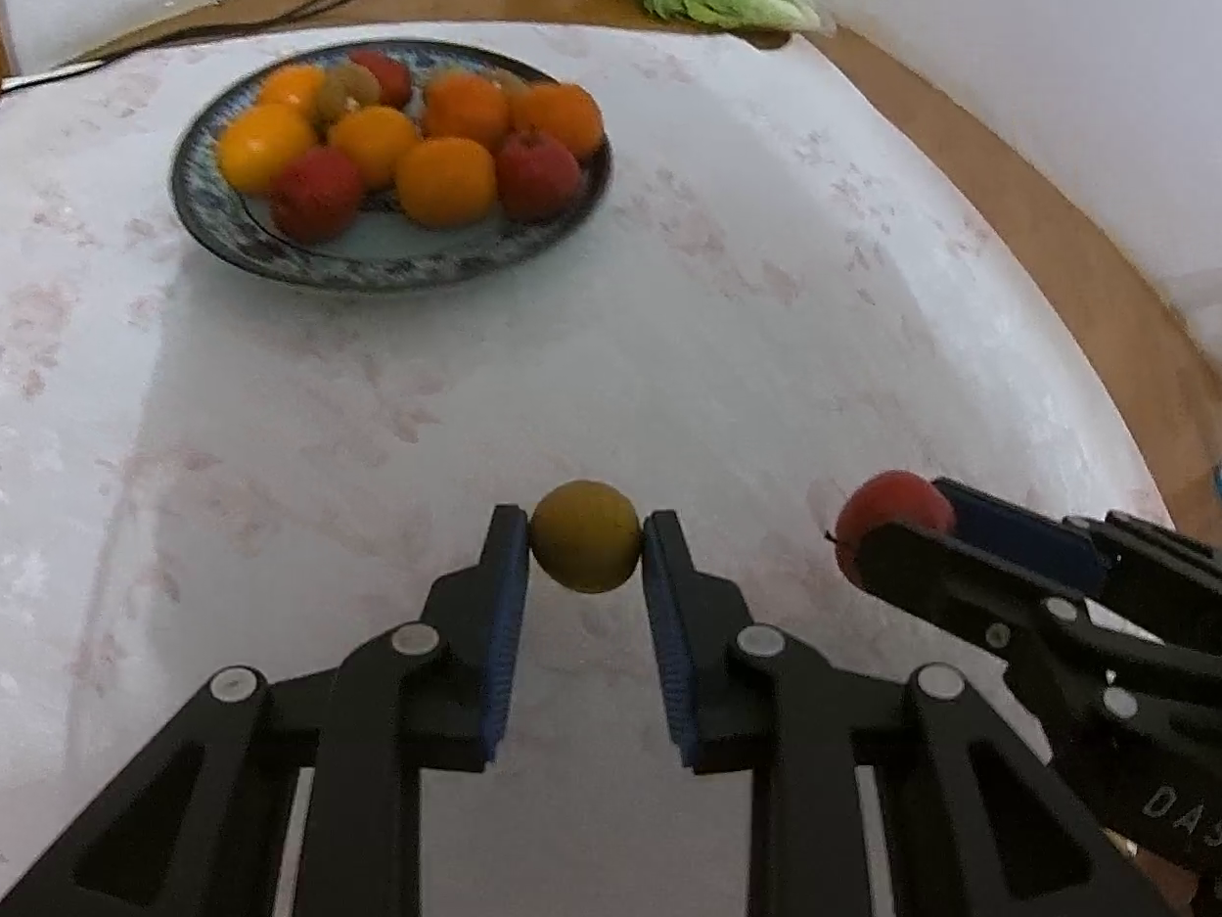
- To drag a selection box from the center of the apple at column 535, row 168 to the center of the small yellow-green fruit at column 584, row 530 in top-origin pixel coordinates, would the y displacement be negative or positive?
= positive
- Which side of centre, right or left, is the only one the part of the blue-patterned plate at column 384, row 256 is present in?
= left
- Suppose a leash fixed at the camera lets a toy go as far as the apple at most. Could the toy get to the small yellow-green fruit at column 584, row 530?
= yes
